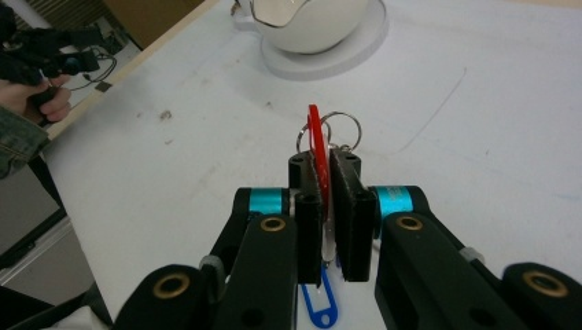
Please tell me the depth of point x=78, y=271 as seen from the camera.
Answer: 114.8 cm
Judging from the image, how far is point x=78, y=271 from the blue tag located at x=319, y=303?
Answer: 129.6 cm
What distance is the blue tag located at x=319, y=303 from the camera at?
Answer: 21.6 cm
